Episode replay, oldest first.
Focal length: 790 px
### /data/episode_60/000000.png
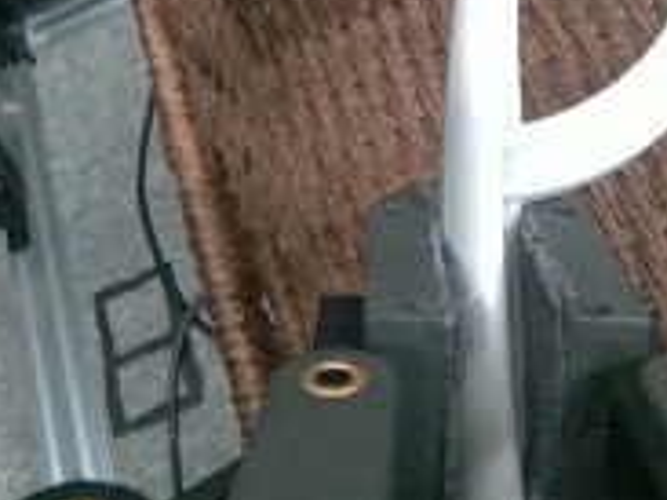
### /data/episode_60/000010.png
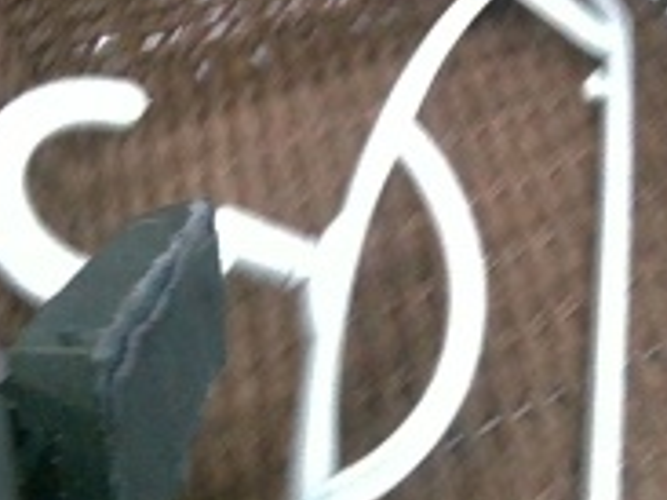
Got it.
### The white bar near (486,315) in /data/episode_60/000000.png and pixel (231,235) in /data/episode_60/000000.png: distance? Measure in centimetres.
8.2

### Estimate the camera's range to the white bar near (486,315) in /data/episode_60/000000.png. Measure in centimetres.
9.4

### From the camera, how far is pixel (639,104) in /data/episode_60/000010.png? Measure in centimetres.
30.1

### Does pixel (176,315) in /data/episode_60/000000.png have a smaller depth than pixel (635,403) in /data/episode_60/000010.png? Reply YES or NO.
NO.

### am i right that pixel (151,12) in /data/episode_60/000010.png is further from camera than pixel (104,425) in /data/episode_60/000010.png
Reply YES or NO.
YES.

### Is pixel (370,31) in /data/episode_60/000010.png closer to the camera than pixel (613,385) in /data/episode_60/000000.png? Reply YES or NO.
NO.

